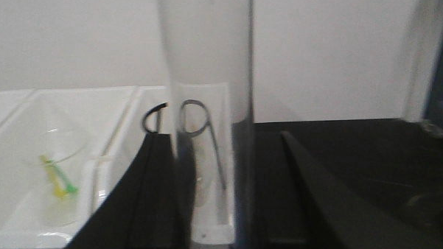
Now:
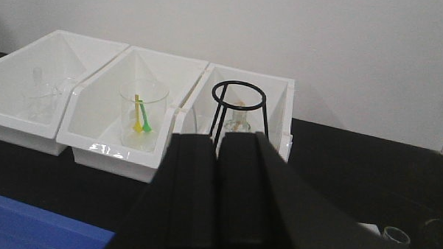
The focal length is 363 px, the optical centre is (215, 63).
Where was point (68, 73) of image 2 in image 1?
out of view
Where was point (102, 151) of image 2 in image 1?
[11, 243]
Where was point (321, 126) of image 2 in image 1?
[276, 124]
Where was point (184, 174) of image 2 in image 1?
on the gripper
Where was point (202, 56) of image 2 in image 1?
[126, 81]
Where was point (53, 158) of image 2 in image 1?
out of view
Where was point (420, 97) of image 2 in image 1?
[369, 67]
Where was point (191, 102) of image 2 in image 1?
[117, 143]
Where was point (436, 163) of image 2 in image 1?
[402, 132]
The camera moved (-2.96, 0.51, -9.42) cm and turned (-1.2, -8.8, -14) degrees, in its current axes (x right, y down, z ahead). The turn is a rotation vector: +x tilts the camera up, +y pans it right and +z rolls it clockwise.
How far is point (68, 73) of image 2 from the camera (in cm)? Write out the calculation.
Same point in image 1: out of view, so can't triangulate
Depth by eye ≈ 72.8 cm
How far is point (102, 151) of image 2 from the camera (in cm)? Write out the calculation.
Same point in image 1: (11, 243)
Lens distortion: small
Without the rotation = (11, 243) rotated by (1.2, 8.8, 14) degrees = (48, 177)
Parallax in x = 48 - 102 = -54 px
Pixels from centre = 48 - 215 = -167 px
Depth = (focal length · move right - pixels from centre · move ahead) / parallax = (363 · (-2.96) - (-167) · (-9.42)) / (-54) = (-1074.48 - 1573.14) / (-54) = -2647.62 / (-54) = 49.0 cm
